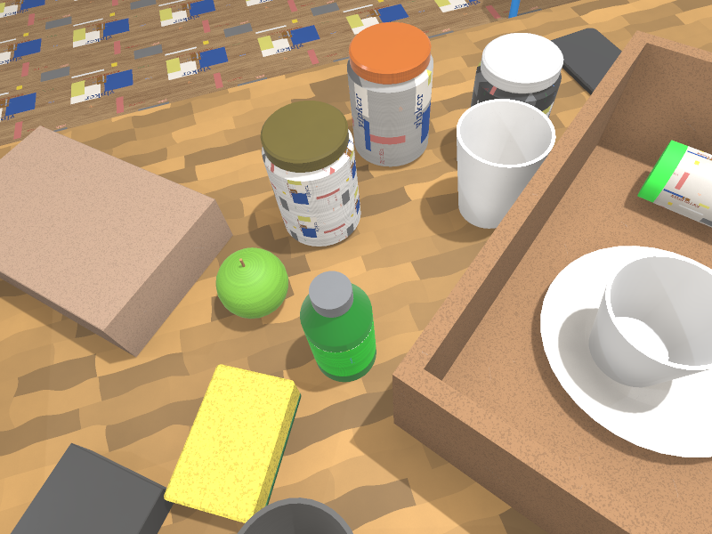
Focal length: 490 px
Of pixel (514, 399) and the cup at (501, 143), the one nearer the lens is pixel (514, 399).
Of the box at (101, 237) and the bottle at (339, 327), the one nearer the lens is the bottle.
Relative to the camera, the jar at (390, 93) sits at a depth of 45.2 centimetres.
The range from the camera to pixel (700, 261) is 45.0 centimetres.
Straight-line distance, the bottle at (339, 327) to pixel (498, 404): 15.5 centimetres.
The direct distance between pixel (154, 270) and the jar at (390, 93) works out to 26.6 centimetres.
